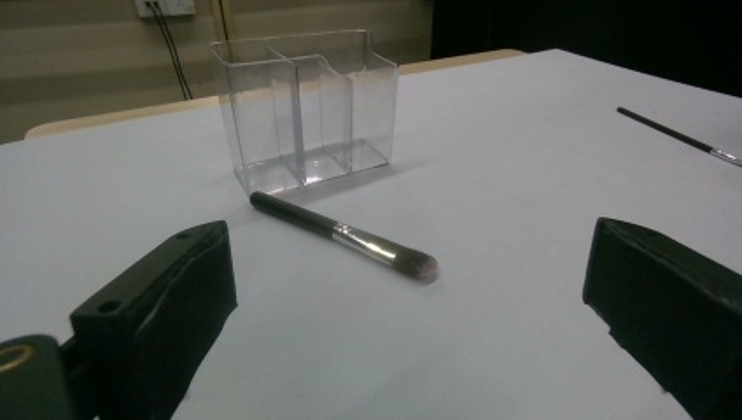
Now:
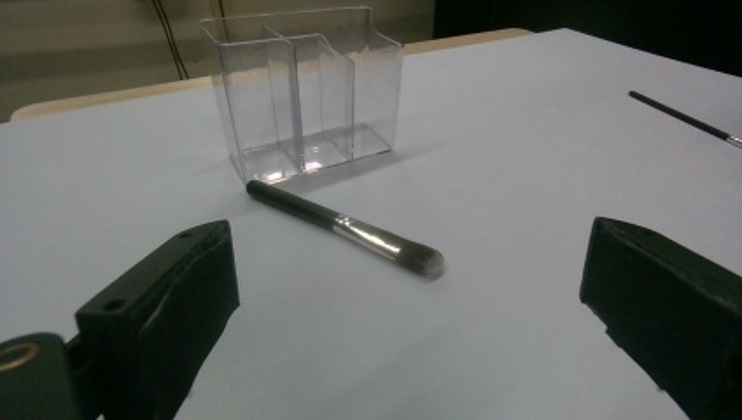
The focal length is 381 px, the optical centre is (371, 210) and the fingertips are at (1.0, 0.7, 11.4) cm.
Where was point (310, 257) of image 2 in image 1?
[310, 263]
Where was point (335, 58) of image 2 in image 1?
[334, 78]
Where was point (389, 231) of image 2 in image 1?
[385, 239]
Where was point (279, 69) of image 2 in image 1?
[281, 88]
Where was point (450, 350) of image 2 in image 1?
[445, 349]
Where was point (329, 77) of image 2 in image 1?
[329, 96]
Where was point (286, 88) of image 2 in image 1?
[288, 106]
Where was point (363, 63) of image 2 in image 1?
[360, 83]
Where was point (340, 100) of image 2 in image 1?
[339, 117]
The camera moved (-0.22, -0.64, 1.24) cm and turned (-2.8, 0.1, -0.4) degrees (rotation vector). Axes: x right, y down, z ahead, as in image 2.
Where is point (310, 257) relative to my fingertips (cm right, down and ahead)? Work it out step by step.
Match in image 1: (310, 263)
Lens distortion: small
With the camera's turn undone = (310, 263) rotated by (2.8, -0.1, 0.4) degrees = (309, 244)
Parallax in y = 244 − 257 = -13 px
Pixels from centre = 244 − 210 = 34 px
Depth = (focal length × move down − pixels from centre × move ahead) ÷ parallax = (381 × (-0.64) − 34 × 1.24) ÷ (-13) = (-243.84 − 42.16) ÷ (-13) = -286 ÷ (-13) = 22.0 cm
Right of the camera = (x − centre x) × depth ÷ focal length = (310 − 371) × 22.0 ÷ 381 = -3.5 cm
Down from the camera = (y − centre y) × depth ÷ focal length = (257 − 210) × 22.0 ÷ 381 = 2.7 cm
From the fingertips = (right, down, depth) − fingertips = (-3.5, 2.7, 22.0) − (1.0, 0.7, 11.4) = (-4.5, 2.0, 10.6) cm
Would the fingertips close on that exact spot? no
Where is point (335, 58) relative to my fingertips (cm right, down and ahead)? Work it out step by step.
Match in image 1: (334, 78)
Lens distortion: small
With the camera's turn undone = (334, 78) rotated by (2.8, -0.1, 0.4) degrees = (334, 56)
Parallax in y = 56 − 58 = -2 px, too small to triangulate
Estimated depth ≈ 24.6 cm
Right of the camera = (x − centre x) × depth ÷ focal length = (335 − 371) × 24.6 ÷ 381 = -2.3 cm
Down from the camera = (y − centre y) × depth ÷ focal length = (58 − 210) × 24.6 ÷ 381 = -9.8 cm
From the fingertips = (right, down, depth) − fingertips = (-2.3, -9.8, 24.6) − (1.0, 0.7, 11.4) = (-3.3, -10.5, 13.2) cm
Would the fingertips close on that exact spot? no
